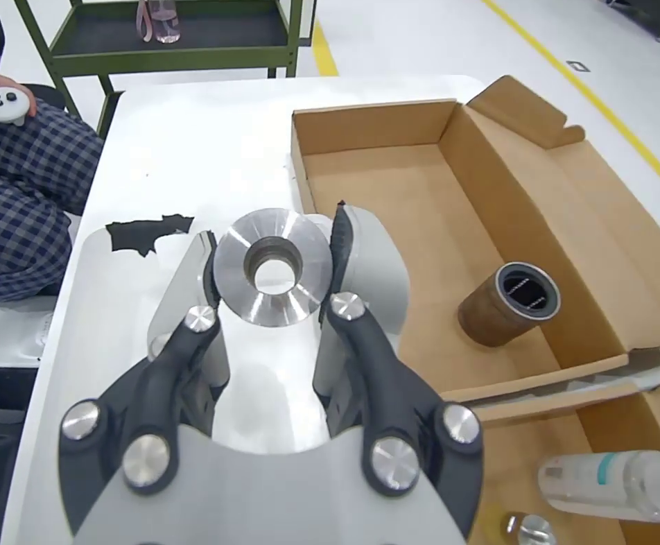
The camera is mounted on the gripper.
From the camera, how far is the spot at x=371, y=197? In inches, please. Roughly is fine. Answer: 16 inches or so.
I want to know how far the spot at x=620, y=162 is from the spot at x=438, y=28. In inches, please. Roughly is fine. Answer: It's about 52 inches.
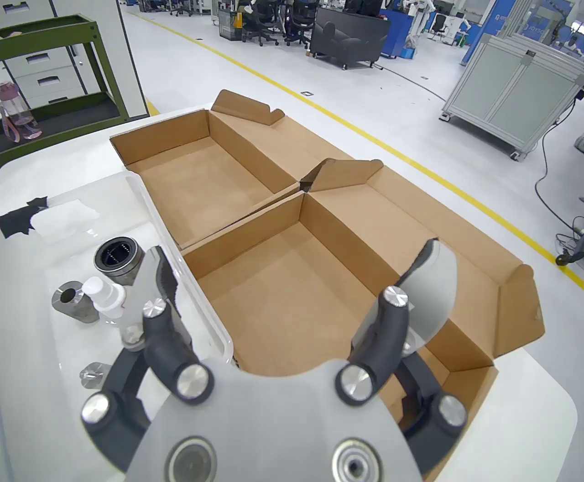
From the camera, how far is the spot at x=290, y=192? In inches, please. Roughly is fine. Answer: 14 inches or so.
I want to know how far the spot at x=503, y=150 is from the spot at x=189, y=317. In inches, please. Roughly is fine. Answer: It's about 131 inches.
